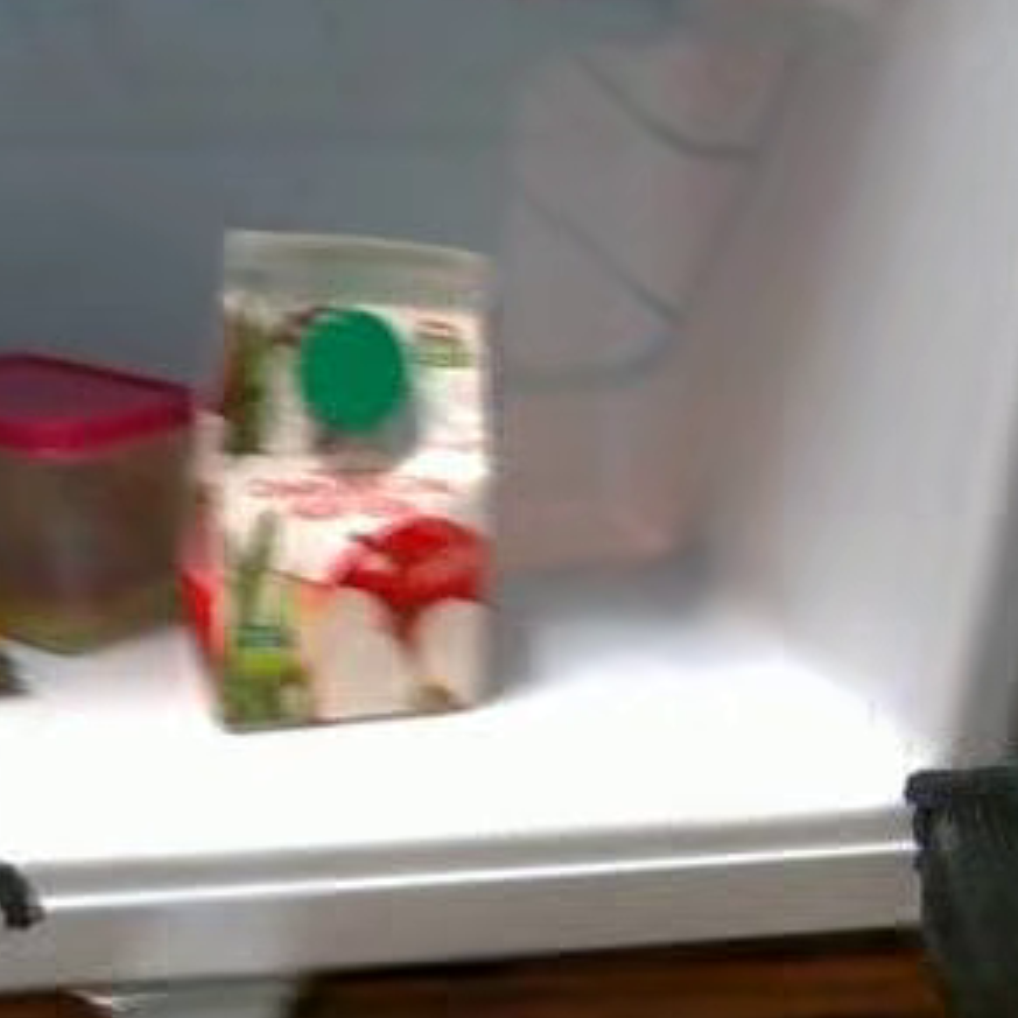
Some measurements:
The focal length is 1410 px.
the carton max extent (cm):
11.9
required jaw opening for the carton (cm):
7.2
